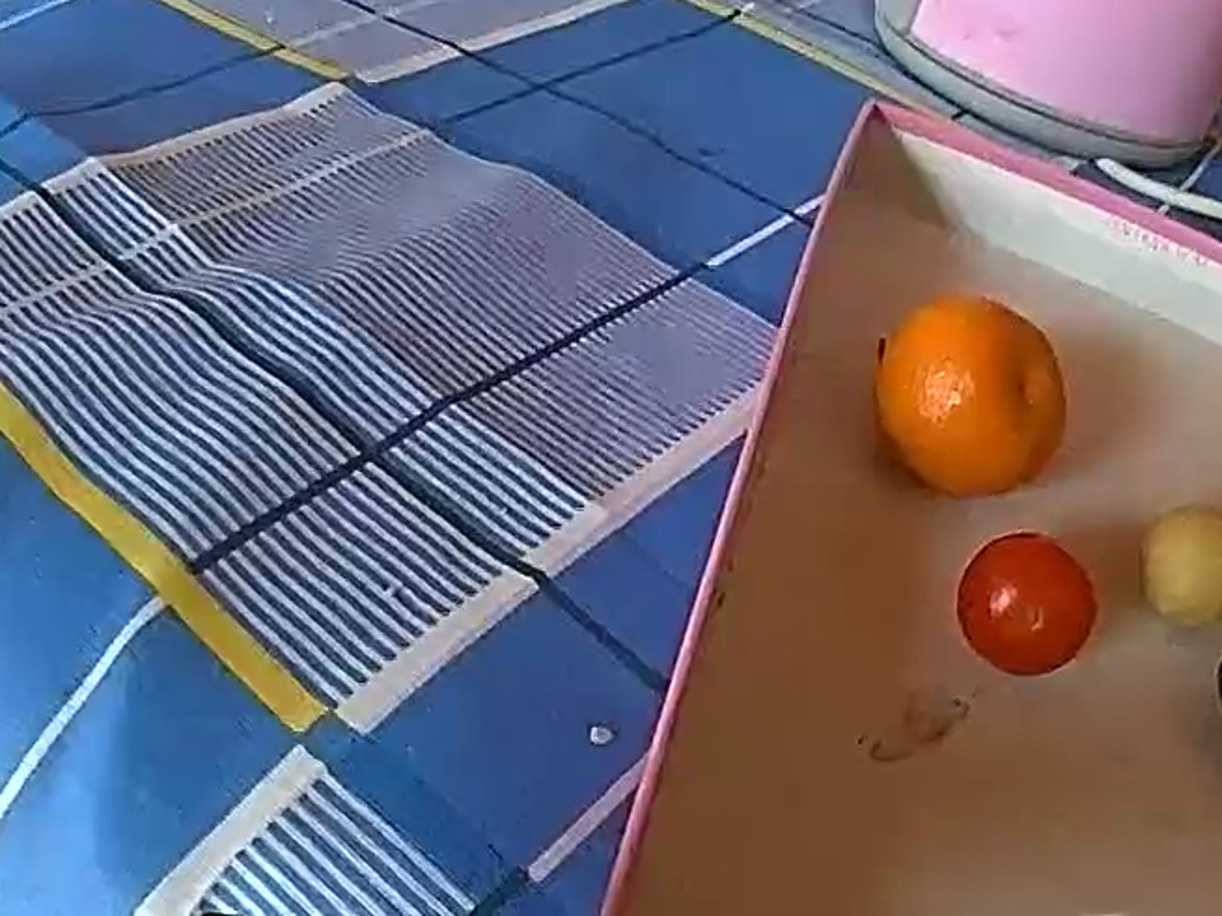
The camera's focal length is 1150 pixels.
If a robot used the pale small fruit at (1200, 568)'s position as its estimate of where the orange fruit at (971, 396) is, which way would that estimate be off in the image, left or right?
a. right
b. left
a
Ranking the objects by how close they appear to the image's bottom edge, closest first, does the pale small fruit at (1200, 568) rank above the orange fruit at (971, 396)?
a. yes
b. no
a
Suppose the pale small fruit at (1200, 568) gets towed away from the orange fruit at (971, 396). Which side of the pale small fruit at (1200, 568) is at the front, right or left?
a. right
b. left
a
If you read the image row by row starting at the bottom edge, which of the pale small fruit at (1200, 568) or the orange fruit at (971, 396) comes up first?
a. the orange fruit
b. the pale small fruit
b
To centre the red tomato at (1027, 605) in the next shot, should the wrist yaw right or left?
a. left
b. right
b
Which way should the camera pan to bring the red tomato at (1027, 605) to the middle of the frame: left or right?
a. right
b. left
a
